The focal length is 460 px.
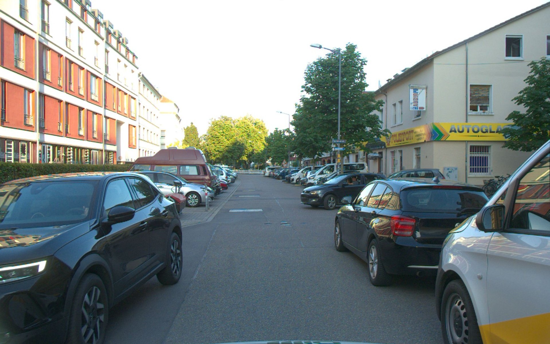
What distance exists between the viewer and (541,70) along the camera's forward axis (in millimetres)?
23685

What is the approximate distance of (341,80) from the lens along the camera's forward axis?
29463 millimetres

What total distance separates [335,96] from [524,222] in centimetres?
2686

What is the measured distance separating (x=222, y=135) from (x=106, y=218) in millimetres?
74158

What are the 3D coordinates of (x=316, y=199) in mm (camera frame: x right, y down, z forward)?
(1455, 1148, 18295)

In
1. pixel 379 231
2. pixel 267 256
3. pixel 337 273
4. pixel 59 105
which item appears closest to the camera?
pixel 379 231

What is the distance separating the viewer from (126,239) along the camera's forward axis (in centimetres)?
462

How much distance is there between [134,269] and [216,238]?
5.69m

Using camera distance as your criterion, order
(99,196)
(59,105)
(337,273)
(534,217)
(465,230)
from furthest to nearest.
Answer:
(59,105) > (337,273) > (99,196) > (465,230) > (534,217)

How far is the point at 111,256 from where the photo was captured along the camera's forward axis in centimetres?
415

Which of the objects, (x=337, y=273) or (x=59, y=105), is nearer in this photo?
(x=337, y=273)

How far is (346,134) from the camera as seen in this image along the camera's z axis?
3189cm

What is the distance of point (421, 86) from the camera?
94.6 ft

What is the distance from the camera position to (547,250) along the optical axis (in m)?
2.67

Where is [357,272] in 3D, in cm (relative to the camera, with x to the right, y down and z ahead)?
(119, 151, 711)

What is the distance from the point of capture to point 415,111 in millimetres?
31536

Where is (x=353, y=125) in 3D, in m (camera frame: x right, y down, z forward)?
(4.91, -2.73, 30.57)

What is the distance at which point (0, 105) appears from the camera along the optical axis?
93.2 feet

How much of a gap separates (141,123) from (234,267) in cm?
6085

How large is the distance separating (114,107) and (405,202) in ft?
167

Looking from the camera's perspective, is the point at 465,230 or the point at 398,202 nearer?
the point at 465,230

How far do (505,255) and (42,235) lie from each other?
3.56 m

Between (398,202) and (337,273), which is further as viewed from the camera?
(337,273)
